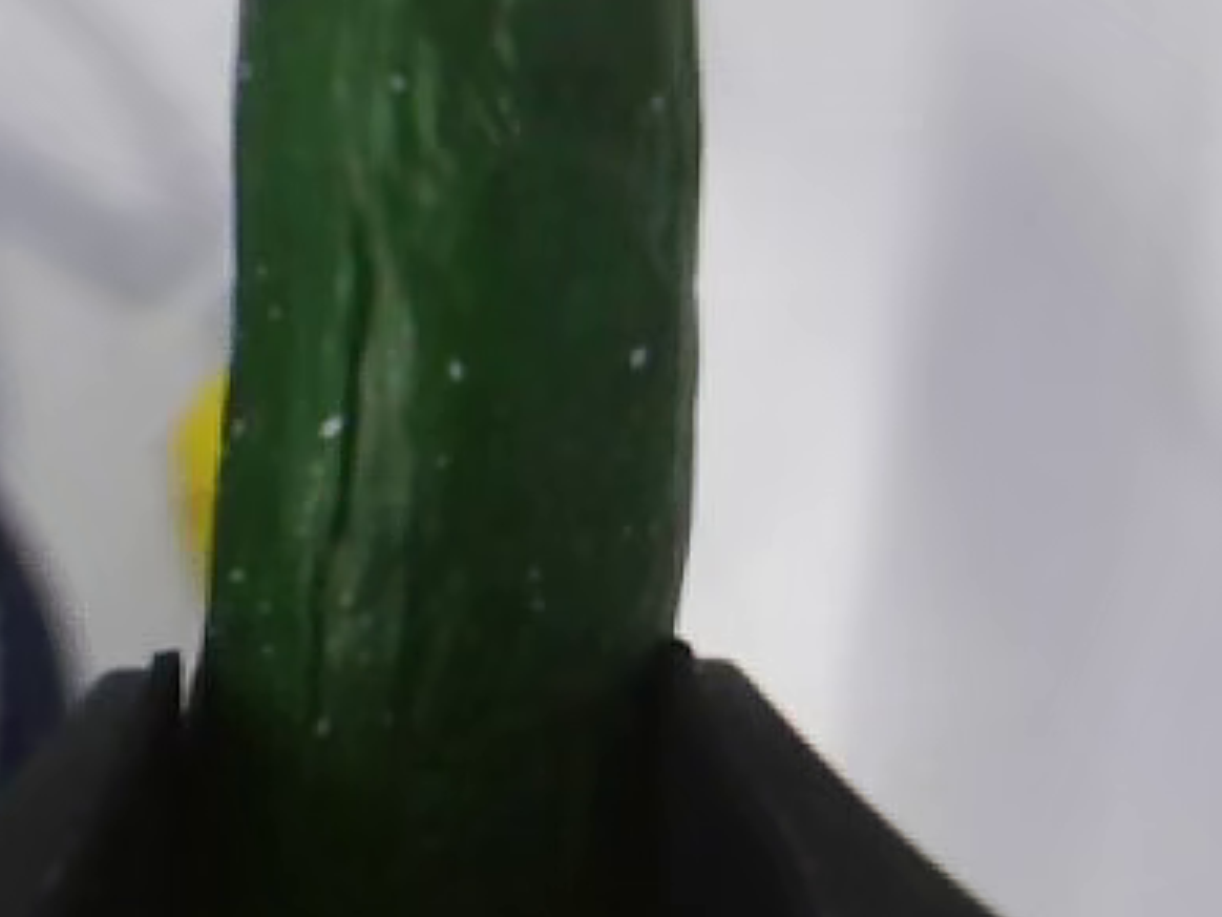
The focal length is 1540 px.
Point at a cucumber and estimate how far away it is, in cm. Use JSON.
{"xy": [464, 360], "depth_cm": 10.0}
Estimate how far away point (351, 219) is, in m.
0.101
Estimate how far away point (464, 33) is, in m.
0.098
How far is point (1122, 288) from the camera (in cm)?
29.1
